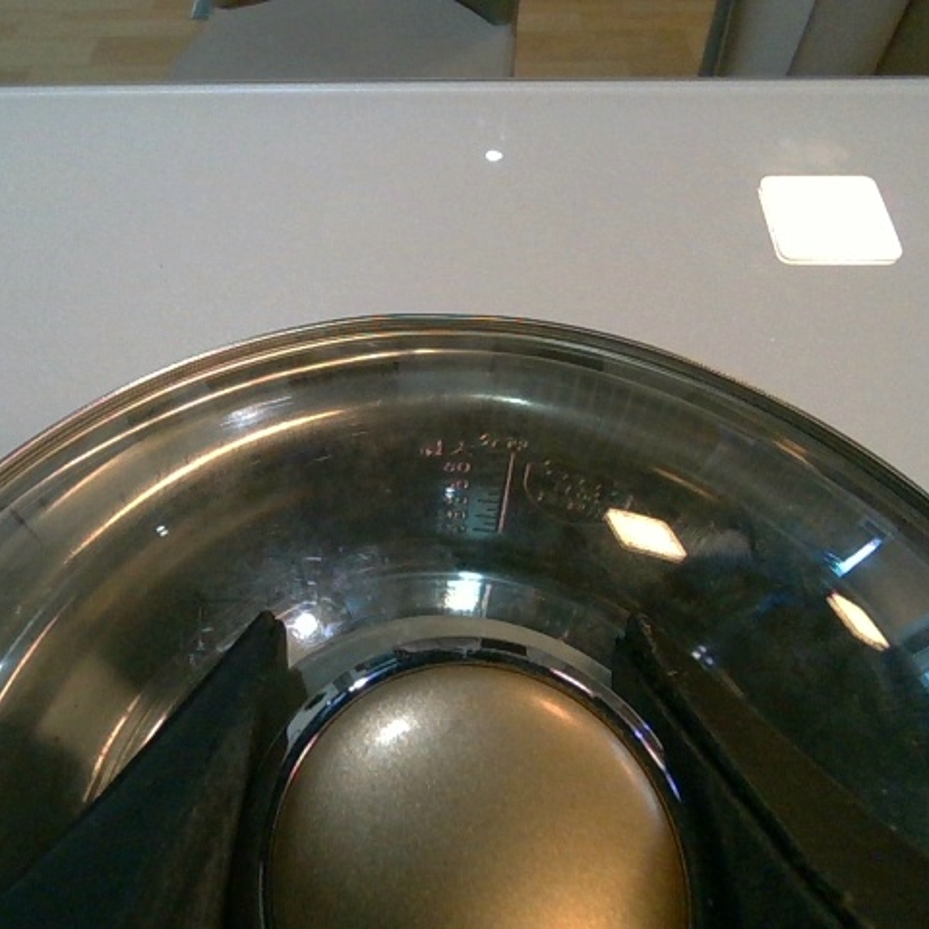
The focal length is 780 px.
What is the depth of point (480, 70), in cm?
102.1
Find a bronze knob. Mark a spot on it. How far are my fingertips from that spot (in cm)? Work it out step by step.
Where the fingertips would meet: at (444, 638), depth ≈ 10.2 cm
Bronze knob: at (479, 815), depth ≈ 7.9 cm
Ahead = object depth - fingertip depth = 7.9 - 10.2 = -2.3 cm
Right of the fingertips ≈ 0.2 cm
Down from the fingertips ≈ 1.3 cm
Total distance = √(ahead² + right² + down²) = √((-2.3)² + 0.2² + 1.3²) = 2.6 cm
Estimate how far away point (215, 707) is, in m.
0.077
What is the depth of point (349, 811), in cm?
7.9
